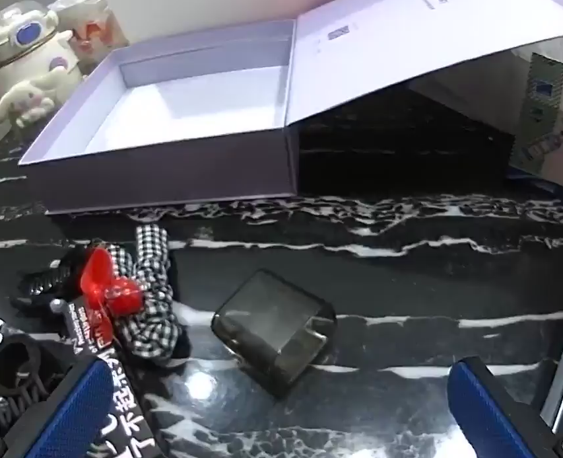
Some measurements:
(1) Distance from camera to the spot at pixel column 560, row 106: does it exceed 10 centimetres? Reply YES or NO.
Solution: YES
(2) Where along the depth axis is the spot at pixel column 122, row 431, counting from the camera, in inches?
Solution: The estimated depth of the spot at pixel column 122, row 431 from the camera is 6.6 inches.
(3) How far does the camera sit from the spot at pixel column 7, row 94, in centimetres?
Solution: The estimated depth of the spot at pixel column 7, row 94 from the camera is 31.3 centimetres.
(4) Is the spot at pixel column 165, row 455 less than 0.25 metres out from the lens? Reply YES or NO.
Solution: YES
